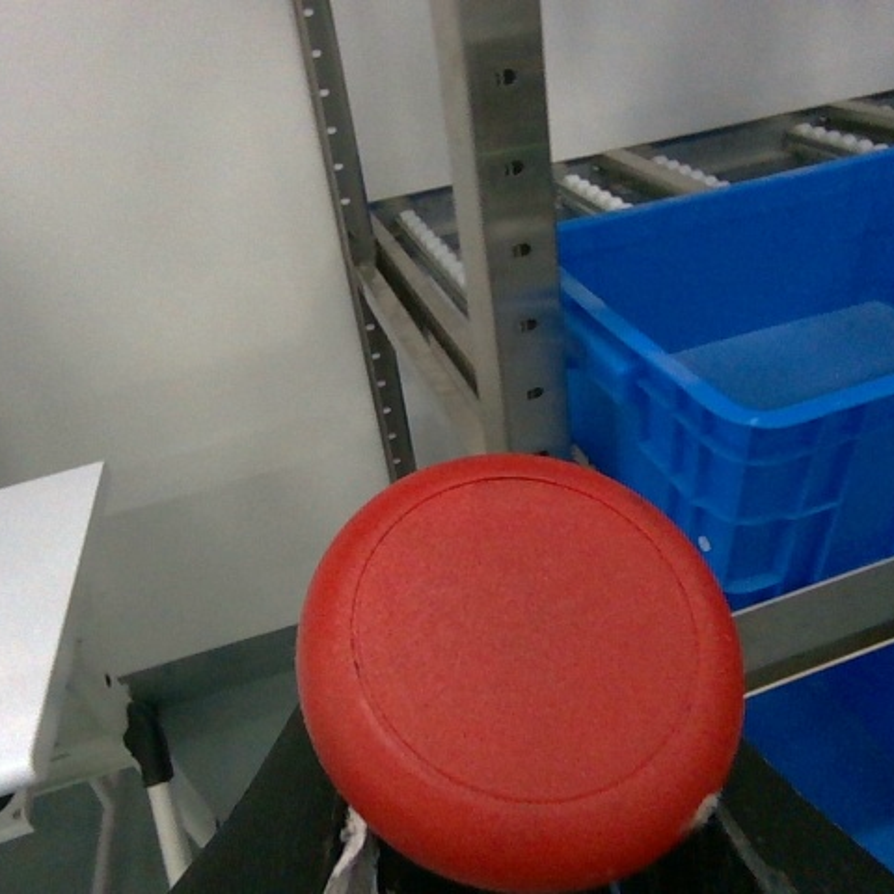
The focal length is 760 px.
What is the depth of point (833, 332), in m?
0.733
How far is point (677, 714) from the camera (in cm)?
6.1
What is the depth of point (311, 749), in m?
0.068
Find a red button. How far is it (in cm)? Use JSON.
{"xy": [522, 673], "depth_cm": 6.2}
